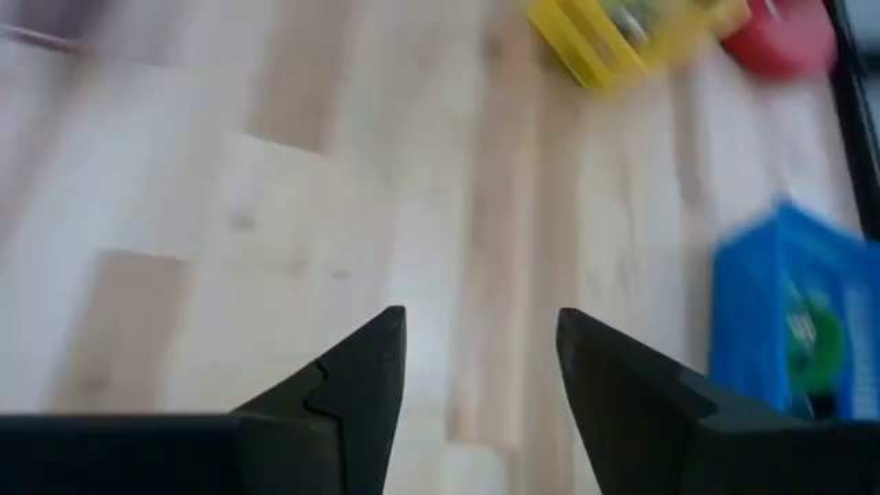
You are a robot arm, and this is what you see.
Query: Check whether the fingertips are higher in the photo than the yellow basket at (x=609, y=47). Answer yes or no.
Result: No
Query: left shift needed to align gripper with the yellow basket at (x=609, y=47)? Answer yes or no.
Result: No
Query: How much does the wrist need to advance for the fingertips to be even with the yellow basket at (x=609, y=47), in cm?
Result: 23.2 centimeters
